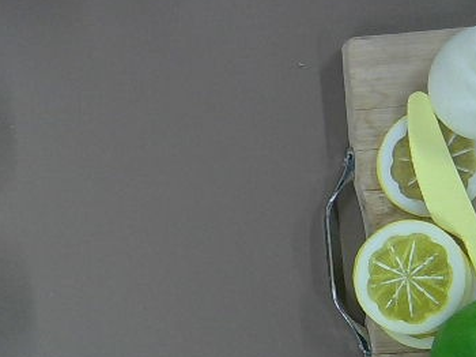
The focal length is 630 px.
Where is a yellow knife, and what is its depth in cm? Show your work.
Position in the image: (444, 191)
Endpoints: (434, 220), (470, 204)
Apparent size = sqrt((470 - 434)**2 + (220 - 204)**2) = 39 px
Real size ~ 2.1 cm
Distance from the camera = focal length * real size / apparent size = 630 * 2.1 / 39 = 33.9 cm
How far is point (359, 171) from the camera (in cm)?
34.8
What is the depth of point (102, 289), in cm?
37.0
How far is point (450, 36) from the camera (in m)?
0.347
